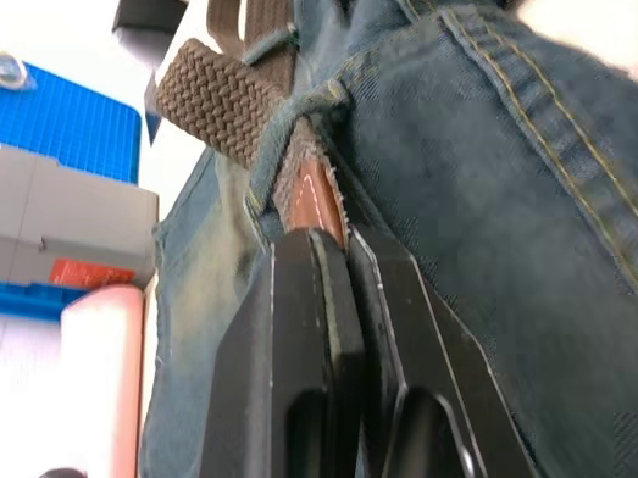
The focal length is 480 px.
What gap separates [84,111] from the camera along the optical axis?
65.3 cm

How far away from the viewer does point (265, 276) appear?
0.226 ft

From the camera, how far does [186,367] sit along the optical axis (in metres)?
0.326

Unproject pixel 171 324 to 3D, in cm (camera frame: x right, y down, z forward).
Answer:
(-11.4, 6.6, 36.6)

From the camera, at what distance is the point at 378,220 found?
115 mm

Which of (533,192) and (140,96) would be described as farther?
(140,96)

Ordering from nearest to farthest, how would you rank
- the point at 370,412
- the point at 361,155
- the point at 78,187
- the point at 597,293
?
the point at 370,412, the point at 597,293, the point at 361,155, the point at 78,187

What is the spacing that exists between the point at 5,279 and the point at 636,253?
1.653 feet

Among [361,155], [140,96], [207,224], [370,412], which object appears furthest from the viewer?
[140,96]

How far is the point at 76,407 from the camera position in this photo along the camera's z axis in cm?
42.6

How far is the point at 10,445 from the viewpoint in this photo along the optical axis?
17.71 inches

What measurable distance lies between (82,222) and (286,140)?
0.401 m

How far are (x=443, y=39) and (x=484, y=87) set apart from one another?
1.8cm

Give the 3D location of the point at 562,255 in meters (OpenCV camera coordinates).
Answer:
(0.048, 0.003, 0.097)

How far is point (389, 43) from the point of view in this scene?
4.94 inches

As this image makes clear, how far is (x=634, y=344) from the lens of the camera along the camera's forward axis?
0.087m

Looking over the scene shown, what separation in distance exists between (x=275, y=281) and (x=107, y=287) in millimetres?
451

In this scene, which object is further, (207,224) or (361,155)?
(207,224)

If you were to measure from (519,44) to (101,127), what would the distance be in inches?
25.76

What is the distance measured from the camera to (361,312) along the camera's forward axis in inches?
2.73

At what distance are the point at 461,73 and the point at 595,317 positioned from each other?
0.062 metres

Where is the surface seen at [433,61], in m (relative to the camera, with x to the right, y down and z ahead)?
(0.028, -0.044, 0.119)

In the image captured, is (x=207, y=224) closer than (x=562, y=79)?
No
